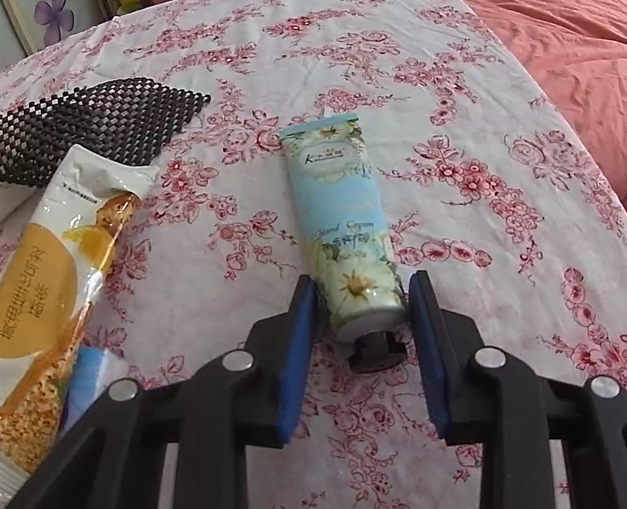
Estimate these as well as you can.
**Give the depth of the spot at pixel (74,52) relative to the camera.
A. 29 cm B. 96 cm C. 53 cm**
A

**So how far away from us is the spot at pixel (429,262) in this picture?
A. 24 cm B. 41 cm C. 13 cm**
C

**How far back from the lens is the spot at pixel (371,149)?
A. 5 cm B. 17 cm C. 9 cm**
B

**I'm trying to figure out if the spot at pixel (414,430) or the spot at pixel (104,53) is closer to the camera. Which?
A. the spot at pixel (414,430) B. the spot at pixel (104,53)**
A

